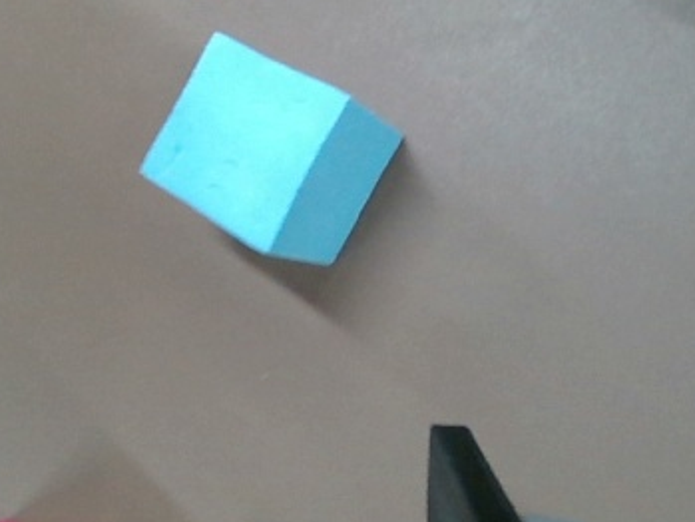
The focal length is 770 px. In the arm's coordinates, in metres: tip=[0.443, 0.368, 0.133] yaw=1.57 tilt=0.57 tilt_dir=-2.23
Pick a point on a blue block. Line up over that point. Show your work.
Blue block: at (265, 148)
Where the gripper would land: (399, 392)
Offset right in the image ~ -0.025 m
Offset up in the image ~ 0.085 m
Image right, in the arm's axes = (cos(yaw), sin(yaw)) = (cos(1.57), sin(1.57)) = (0.001, 1.000)
Image up, in the arm's axes = (-sin(yaw), cos(yaw)) = (-1.000, 0.001)
Move = offset right * image right + offset up * image up = -0.025 * (0.001, 1.000) + 0.085 * (-1.000, 0.001) = (-0.085, -0.025) m
New position = tip + move = (0.443, 0.368) + (-0.085, -0.025) = (0.358, 0.343) m
Length of the move = sqrt((-0.085)**2 + (-0.025)**2) = 0.089 m
Already lined up (within 0.02 m)? 0.089 >= 0.02, so no
